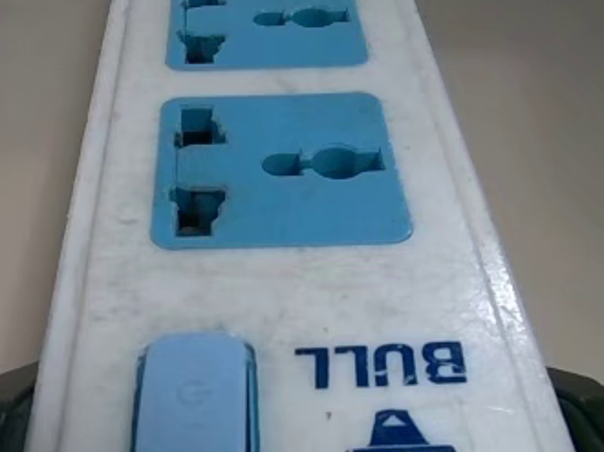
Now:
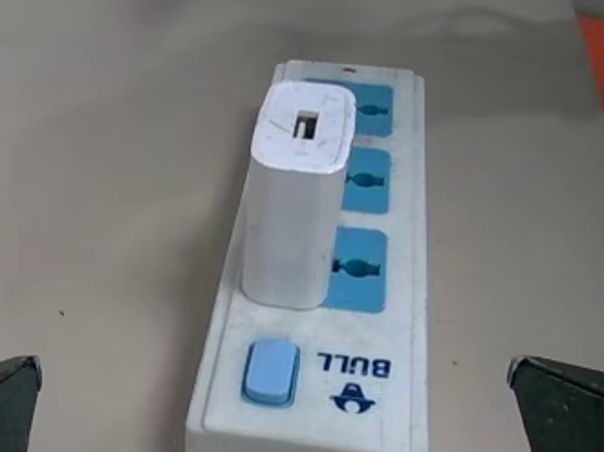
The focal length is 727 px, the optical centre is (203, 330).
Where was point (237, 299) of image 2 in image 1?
[101, 257]
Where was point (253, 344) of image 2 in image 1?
[145, 355]
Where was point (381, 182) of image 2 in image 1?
[344, 16]
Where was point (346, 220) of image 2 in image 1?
[297, 84]
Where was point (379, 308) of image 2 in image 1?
[403, 231]
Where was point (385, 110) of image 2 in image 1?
out of view
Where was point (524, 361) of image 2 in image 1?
on the gripper
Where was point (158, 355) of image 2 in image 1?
out of view
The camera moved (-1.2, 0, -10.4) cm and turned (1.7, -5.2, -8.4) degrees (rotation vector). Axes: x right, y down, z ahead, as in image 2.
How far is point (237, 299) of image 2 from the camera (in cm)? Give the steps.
Same point in image 1: (101, 257)
Lens distortion: small
With the camera's turn undone = (101, 257) rotated by (-1.7, 5.2, 8.4) degrees = (178, 270)
Disparity in x = 178 - 237 = -59 px
Pixels from centre = 178 - 203 = -25 px
Depth = (focal length · move right - pixels from centre · move ahead) / disparity = (727 · (-1.2) - (-25) · (-10.4)) / (-59) = (-872.4 - 260) / (-59) = -1132.4 / (-59) = 19.2 cm
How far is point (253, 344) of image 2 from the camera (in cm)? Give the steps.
Same point in image 1: (145, 355)
Lens distortion: small
With the camera's turn undone = (145, 355) rotated by (-1.7, 5.2, 8.4) degrees = (206, 373)
Disparity in x = 206 - 253 = -47 px
Pixels from centre = 206 - 203 = 3 px
Depth = (focal length · move right - pixels from centre · move ahead) / disparity = (727 · (-1.2) - 3 · (-10.4)) / (-47) = (-872.4 - (-31.2)) / (-47) = -841.2 / (-47) = 17.9 cm
